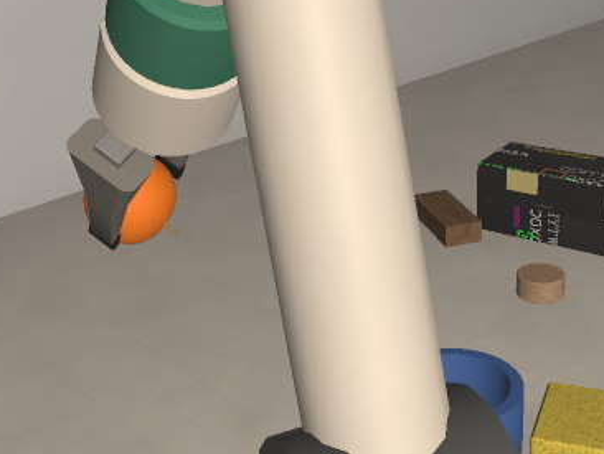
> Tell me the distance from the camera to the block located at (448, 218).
about 100.1 centimetres
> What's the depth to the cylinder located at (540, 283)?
about 87.1 centimetres
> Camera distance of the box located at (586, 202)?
about 94.4 centimetres
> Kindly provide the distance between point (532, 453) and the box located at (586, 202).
about 35.0 centimetres
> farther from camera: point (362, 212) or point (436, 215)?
point (436, 215)
